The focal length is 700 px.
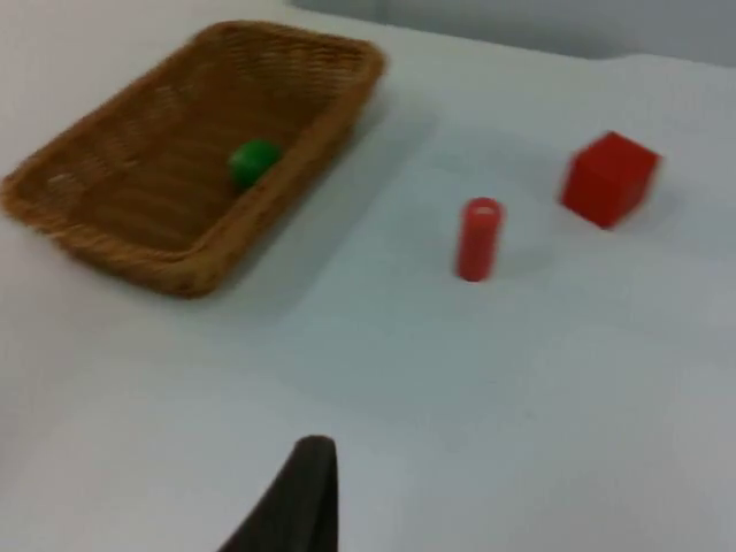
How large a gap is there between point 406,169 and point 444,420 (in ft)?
0.832

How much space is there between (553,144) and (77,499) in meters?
0.473

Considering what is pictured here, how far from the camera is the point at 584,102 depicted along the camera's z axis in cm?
66.9

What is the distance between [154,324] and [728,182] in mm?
473

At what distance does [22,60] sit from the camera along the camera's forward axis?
0.754 meters

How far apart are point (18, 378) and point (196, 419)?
13.0cm

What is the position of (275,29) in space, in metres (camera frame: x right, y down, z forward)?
(-0.085, -0.249, 0.657)

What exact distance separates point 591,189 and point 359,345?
0.721 ft

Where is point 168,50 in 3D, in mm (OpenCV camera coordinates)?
(-212, -264, 758)

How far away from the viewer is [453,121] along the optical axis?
0.656 meters

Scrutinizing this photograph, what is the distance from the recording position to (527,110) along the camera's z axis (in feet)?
2.176

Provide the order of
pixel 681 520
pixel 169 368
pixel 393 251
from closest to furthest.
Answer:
pixel 681 520 → pixel 169 368 → pixel 393 251

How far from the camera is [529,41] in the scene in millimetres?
782

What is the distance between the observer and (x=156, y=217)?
1.879 ft

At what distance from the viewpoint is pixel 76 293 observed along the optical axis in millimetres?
527

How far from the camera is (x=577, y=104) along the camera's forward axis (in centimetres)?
66.8

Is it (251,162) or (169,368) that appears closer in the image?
(169,368)

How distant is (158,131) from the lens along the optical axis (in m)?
0.647

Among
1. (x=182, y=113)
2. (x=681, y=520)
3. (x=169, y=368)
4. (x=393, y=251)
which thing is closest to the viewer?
(x=681, y=520)

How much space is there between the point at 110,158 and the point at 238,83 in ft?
0.505

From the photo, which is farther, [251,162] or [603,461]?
[251,162]

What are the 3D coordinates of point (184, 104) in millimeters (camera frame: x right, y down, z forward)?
(-173, -182, 669)

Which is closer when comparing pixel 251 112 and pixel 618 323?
pixel 618 323
